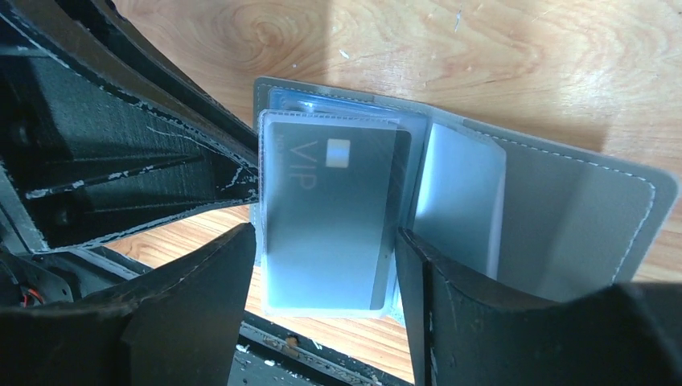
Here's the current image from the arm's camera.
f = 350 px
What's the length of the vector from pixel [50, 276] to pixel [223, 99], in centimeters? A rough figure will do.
28 centimeters
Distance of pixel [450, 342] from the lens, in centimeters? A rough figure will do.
7 centimeters
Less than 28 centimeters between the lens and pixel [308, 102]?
yes
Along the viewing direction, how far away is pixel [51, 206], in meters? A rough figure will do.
0.11 meters
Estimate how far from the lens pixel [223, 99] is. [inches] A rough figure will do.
7 inches
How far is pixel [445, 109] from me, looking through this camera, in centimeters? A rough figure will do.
13 centimeters
